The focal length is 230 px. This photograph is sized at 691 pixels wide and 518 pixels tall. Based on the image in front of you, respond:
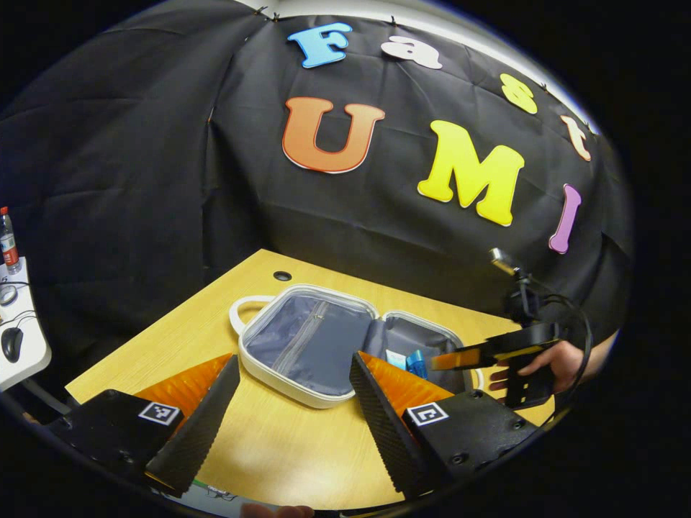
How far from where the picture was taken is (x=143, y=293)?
18.86 inches

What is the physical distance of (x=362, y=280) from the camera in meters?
0.710

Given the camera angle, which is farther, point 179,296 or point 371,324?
point 179,296

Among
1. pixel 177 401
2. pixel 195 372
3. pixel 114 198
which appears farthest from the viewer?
pixel 114 198

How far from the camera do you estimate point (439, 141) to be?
54.1 cm

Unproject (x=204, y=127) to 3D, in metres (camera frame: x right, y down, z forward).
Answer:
(-0.383, -0.445, 0.461)

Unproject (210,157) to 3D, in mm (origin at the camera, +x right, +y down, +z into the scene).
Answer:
(-390, -359, 535)

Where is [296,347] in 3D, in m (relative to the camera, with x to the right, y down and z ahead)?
(-0.069, 0.153, 0.317)

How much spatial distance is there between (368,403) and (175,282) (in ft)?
2.393

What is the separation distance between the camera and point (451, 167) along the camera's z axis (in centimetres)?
56.6

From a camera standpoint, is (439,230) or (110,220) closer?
(110,220)

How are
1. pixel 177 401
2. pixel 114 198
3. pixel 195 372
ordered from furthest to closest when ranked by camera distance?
1. pixel 114 198
2. pixel 195 372
3. pixel 177 401

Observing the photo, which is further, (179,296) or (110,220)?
(179,296)

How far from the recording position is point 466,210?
60.5 cm

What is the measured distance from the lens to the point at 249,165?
58.4 centimetres

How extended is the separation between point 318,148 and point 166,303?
2.421ft

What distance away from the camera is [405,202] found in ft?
2.034

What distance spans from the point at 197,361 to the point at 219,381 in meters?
0.237

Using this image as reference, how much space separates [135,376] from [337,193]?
2.167 feet

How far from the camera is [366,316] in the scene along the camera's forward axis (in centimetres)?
45.4

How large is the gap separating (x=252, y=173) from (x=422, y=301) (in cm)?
69.0

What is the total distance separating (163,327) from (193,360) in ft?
0.301

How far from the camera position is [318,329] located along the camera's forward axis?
376 mm
